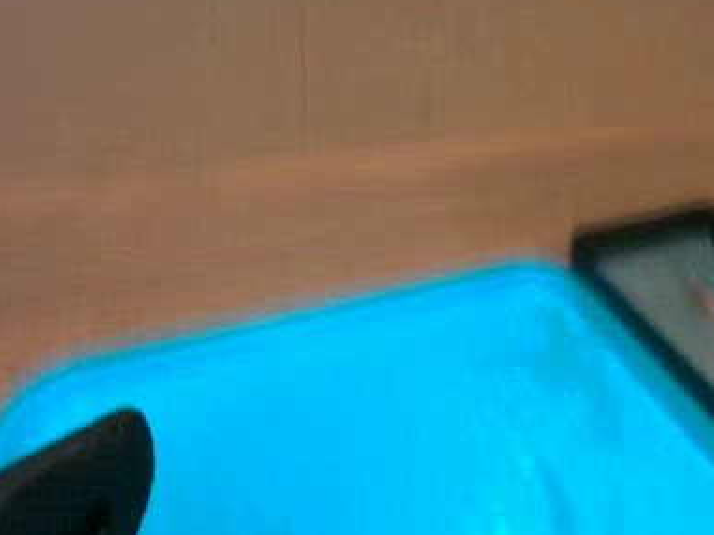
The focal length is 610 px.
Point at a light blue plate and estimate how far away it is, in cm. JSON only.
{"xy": [442, 419], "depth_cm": 37.7}
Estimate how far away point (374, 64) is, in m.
0.665
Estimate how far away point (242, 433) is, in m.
0.354
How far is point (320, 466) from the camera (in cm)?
34.3
